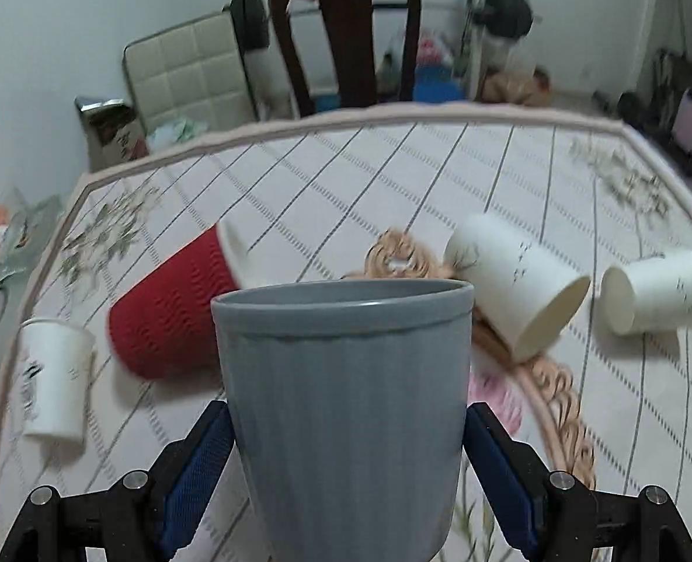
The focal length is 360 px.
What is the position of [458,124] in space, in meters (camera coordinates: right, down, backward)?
(0.142, -0.202, -0.415)

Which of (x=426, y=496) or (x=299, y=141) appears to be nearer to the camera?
(x=426, y=496)

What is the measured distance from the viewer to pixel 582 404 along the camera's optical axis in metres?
0.198

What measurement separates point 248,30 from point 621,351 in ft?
5.959

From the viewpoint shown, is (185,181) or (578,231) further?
(185,181)

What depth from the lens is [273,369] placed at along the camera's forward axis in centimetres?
8.0

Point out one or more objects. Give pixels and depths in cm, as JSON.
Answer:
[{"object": "grey ribbed mug", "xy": [345, 417], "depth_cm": 7.8}, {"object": "red ribbed paper cup", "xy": [176, 312], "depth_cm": 19.3}, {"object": "dark chair", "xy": [345, 38], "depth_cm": 85.1}]

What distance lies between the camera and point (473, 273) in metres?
0.223

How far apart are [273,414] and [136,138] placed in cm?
97.9

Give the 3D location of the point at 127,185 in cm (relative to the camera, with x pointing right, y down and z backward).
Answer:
(-29.4, -13.5, -41.2)

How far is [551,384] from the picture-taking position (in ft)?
0.690

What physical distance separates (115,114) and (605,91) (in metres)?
3.054

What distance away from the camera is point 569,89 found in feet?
6.553

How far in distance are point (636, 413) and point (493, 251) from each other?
166 millimetres

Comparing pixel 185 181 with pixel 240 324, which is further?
pixel 185 181

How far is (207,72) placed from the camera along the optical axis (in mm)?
961

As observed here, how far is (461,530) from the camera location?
162 mm

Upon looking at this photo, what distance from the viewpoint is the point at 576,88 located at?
1.979m
